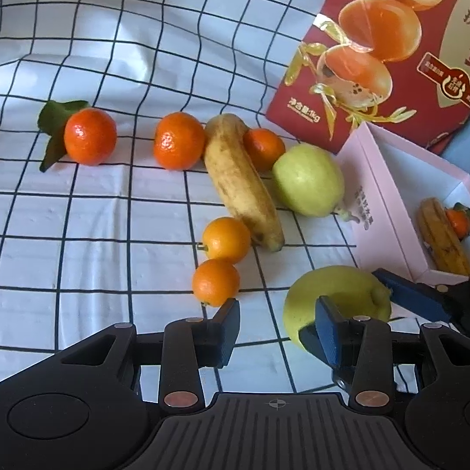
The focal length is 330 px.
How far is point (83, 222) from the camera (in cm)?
20.0
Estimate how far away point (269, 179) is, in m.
0.30
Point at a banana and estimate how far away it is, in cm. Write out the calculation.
Position in the image: (242, 192)
Edges: (218, 193), (260, 178)
Size in the image = sqrt((260 - 218)^2 + (193 - 178)^2) = 45 px
Physical size: about 3.4 cm
Depth = focal length * physical size / size in the image = 330 * 3.4 / 45 = 24.9 cm
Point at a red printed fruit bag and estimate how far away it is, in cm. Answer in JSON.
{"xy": [421, 27], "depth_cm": 26.9}
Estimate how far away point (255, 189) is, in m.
0.24
